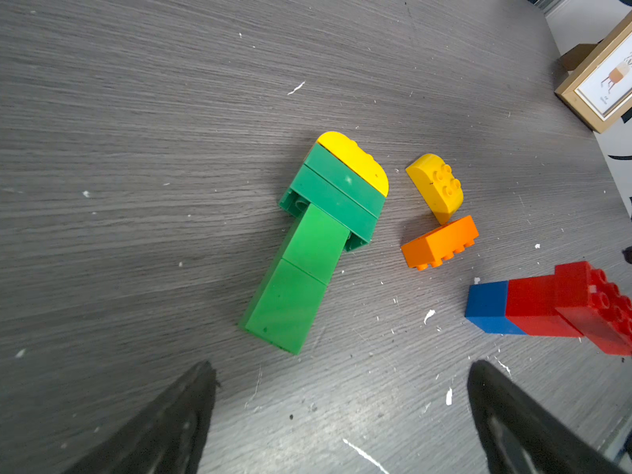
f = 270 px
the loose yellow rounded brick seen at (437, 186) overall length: 58 millimetres
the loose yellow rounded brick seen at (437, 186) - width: 36 millimetres
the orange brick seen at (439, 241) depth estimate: 207 millimetres
